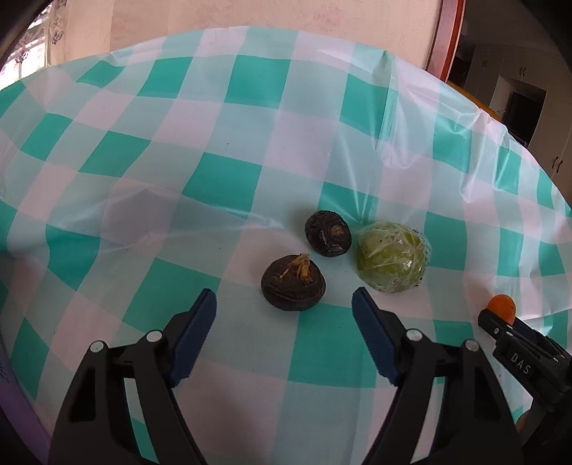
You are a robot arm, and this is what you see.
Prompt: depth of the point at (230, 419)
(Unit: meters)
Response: 0.09m

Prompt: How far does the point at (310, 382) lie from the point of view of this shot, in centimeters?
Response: 11cm

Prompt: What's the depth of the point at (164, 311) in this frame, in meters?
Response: 0.13m

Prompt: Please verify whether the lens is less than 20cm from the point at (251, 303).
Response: Yes

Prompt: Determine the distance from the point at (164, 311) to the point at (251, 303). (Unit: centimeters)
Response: 6cm

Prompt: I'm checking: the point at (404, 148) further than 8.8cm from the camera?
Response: Yes

